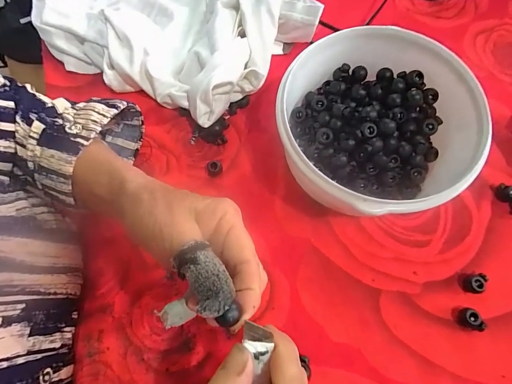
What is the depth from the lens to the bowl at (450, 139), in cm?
27.5
